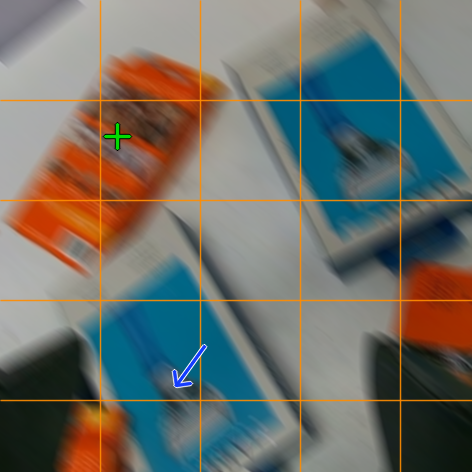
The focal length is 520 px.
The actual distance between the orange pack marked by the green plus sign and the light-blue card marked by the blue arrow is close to 8.5 inches.
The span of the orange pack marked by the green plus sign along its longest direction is 7.7 inches.
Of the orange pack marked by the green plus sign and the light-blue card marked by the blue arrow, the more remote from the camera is the orange pack.
